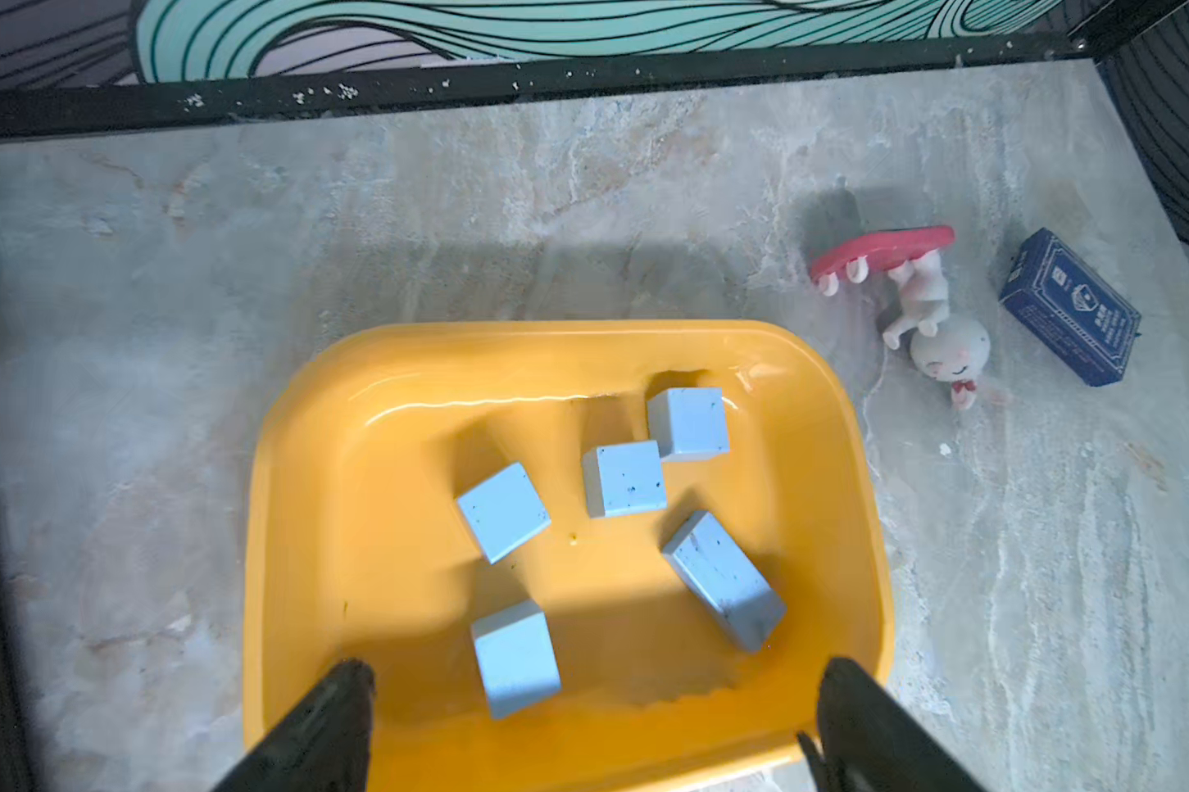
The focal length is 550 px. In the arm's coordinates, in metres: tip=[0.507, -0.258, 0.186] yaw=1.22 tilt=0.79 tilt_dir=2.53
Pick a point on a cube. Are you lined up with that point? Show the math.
Cube: pixel (705, 554)
Spot straight below the gripper: (502, 592)
Offset right in the picture ≈ 0.096 m
Offset up in the picture ≈ 0.015 m
Picture right, in the arm's axes = (cos(yaw), sin(yaw)) = (cos(1.22), sin(1.22)) = (0.344, 0.939)
Picture up, in the arm's axes = (-sin(yaw), cos(yaw)) = (-0.939, 0.344)
Move = offset right × picture right + offset up × picture up = 0.096 × (0.344, 0.939) + 0.015 × (-0.939, 0.344) = (0.019, 0.095) m
New position = tip + move = (0.507, -0.258) + (0.019, 0.095) = (0.526, -0.163) m
Distance to move = √(0.019² + 0.095²) = 0.097 m
Lined up (within 0.02 m)? 0.097 ≥ 0.02, so no
